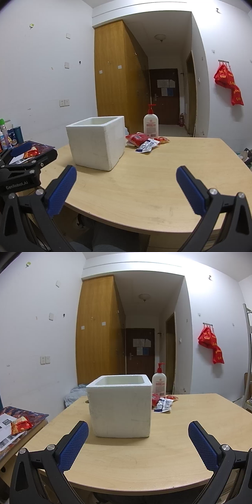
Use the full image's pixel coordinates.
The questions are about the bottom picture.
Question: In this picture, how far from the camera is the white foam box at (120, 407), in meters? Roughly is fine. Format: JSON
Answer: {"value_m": 0.31}

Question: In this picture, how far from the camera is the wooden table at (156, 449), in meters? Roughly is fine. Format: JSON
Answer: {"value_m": 0.26}

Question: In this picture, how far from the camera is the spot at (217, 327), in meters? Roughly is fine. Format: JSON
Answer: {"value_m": 1.47}

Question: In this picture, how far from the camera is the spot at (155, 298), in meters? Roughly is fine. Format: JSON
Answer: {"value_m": 2.54}

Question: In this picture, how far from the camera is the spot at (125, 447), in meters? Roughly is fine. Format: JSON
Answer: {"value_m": 0.28}

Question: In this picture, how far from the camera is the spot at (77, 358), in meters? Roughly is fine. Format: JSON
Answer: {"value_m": 1.88}

